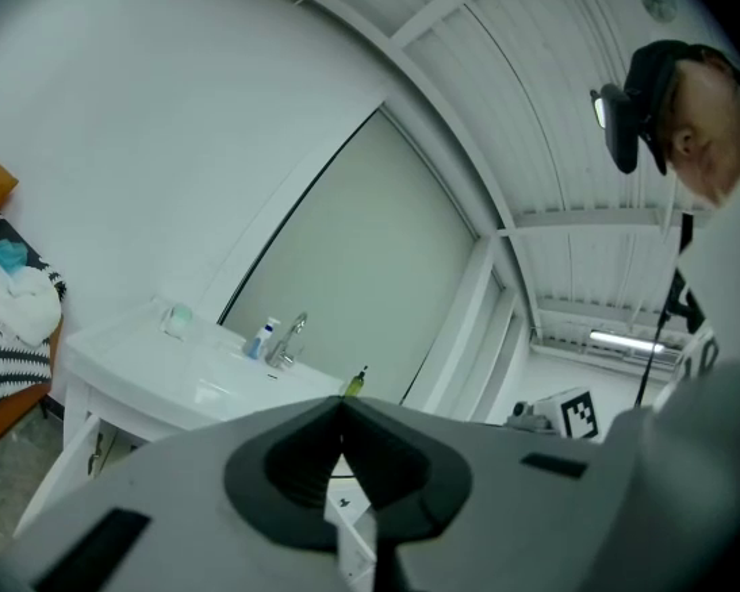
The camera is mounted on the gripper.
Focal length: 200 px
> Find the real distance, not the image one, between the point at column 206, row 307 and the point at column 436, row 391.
1.69m
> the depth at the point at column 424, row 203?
1.50m
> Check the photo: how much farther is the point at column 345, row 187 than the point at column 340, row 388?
0.16m
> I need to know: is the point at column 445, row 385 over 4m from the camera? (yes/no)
no
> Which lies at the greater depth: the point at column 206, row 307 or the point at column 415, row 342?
the point at column 415, row 342
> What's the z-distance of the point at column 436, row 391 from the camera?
1.59m
